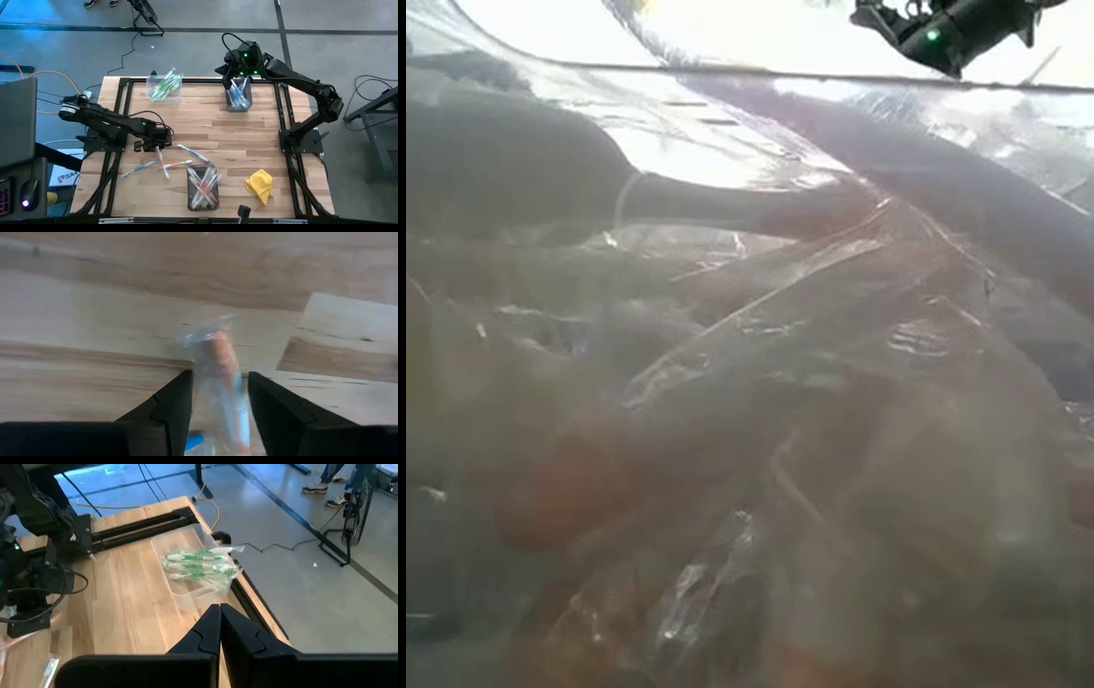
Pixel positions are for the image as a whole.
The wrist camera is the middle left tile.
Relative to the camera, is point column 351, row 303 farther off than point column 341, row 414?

No.

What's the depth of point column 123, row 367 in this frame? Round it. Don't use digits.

Eleven centimetres.

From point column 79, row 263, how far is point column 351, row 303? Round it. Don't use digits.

Twelve centimetres.

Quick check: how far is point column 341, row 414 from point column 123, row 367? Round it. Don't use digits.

Fifteen centimetres.

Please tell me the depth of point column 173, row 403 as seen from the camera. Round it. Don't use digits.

Seven centimetres.

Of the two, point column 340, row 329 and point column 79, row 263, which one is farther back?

Point column 340, row 329.

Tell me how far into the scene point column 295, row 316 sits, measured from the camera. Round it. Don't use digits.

Ten centimetres.

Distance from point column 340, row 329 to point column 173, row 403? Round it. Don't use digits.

Nine centimetres.

